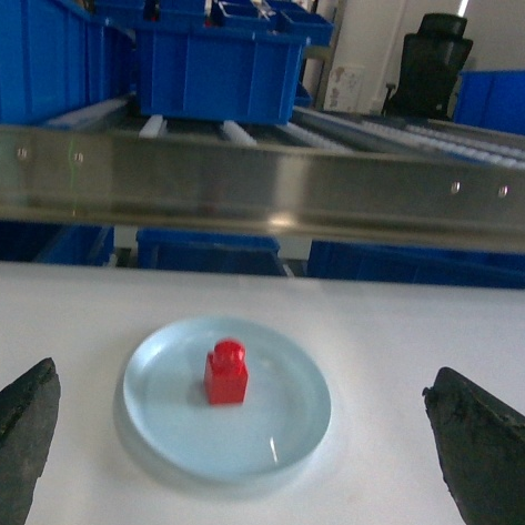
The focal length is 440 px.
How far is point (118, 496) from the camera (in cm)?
31.9
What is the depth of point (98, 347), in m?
0.44
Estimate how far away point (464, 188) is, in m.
0.50
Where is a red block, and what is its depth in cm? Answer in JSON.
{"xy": [226, 374], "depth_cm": 37.8}
